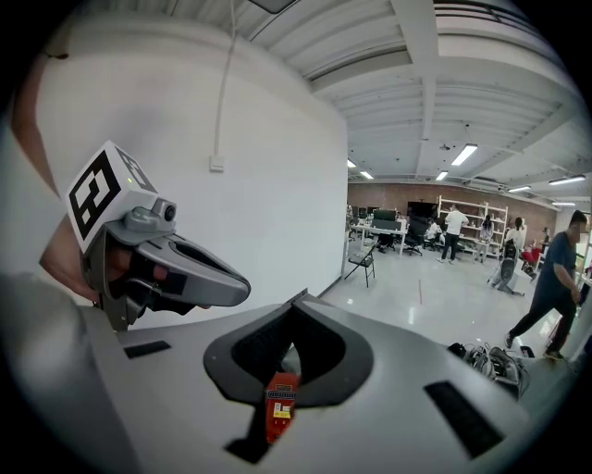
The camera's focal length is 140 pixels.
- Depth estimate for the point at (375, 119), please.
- 6.0 feet
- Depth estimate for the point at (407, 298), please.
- 5.9 feet
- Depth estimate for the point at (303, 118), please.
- 4.0 feet
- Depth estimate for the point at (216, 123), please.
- 2.2 feet
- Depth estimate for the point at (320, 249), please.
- 5.9 feet
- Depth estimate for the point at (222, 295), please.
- 0.4 feet
